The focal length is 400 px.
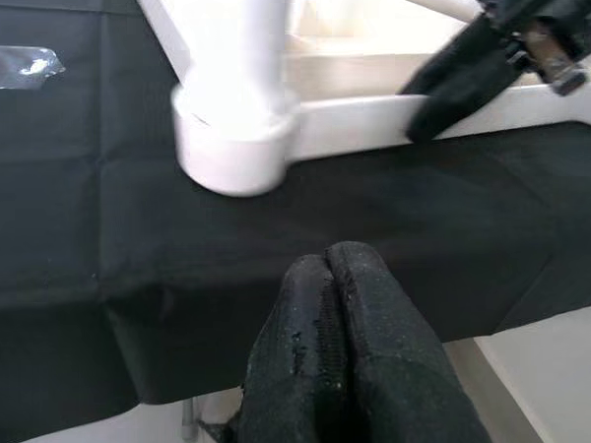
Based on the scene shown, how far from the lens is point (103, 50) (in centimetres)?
33.2

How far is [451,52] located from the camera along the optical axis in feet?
0.708

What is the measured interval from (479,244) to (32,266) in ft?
0.821

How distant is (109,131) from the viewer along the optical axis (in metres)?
0.261

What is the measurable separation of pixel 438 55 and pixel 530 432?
0.793 m

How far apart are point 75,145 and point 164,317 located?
0.407 feet

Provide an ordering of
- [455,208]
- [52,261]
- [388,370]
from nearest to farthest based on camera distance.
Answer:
[388,370] < [52,261] < [455,208]

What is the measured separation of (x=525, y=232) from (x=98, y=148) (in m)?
0.282

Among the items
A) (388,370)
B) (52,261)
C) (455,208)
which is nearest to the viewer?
(388,370)

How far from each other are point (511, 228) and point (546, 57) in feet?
0.371

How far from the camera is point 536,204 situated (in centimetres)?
28.5

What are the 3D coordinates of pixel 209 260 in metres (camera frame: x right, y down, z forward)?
(-0.044, 0.020, 0.206)

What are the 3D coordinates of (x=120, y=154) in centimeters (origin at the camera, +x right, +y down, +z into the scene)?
(-10.7, -4.1, 24.7)

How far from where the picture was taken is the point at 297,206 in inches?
9.37

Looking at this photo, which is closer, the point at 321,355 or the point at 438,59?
the point at 321,355

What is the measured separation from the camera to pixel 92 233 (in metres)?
0.205

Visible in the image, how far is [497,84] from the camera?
0.696 feet

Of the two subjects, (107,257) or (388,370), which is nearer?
(388,370)

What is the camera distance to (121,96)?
0.951 ft

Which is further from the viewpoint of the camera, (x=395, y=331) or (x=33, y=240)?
(x=33, y=240)

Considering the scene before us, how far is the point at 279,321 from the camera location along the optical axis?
0.229ft

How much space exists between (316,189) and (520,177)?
172 mm

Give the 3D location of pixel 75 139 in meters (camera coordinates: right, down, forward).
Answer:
(-0.137, -0.051, 0.250)
